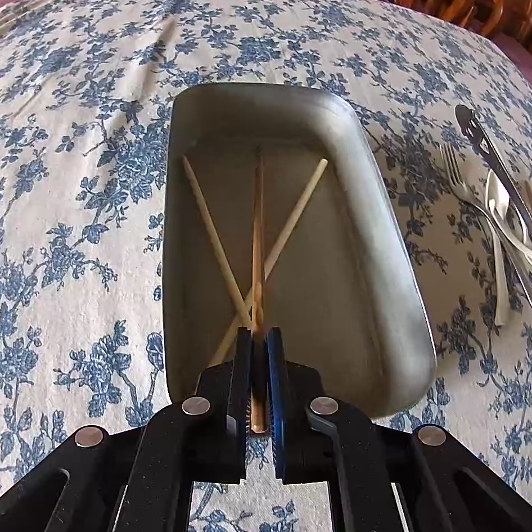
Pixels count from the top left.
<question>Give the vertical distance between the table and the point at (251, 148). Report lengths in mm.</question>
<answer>0</answer>
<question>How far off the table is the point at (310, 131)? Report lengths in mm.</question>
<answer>18</answer>
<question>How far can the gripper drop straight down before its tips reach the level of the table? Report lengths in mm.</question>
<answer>61</answer>
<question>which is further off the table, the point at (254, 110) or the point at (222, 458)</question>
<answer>point at (222, 458)</answer>
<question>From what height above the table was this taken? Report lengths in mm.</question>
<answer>192</answer>
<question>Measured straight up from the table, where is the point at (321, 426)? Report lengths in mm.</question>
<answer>110</answer>
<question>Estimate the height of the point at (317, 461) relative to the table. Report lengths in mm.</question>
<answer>114</answer>
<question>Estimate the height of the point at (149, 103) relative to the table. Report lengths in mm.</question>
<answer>0</answer>
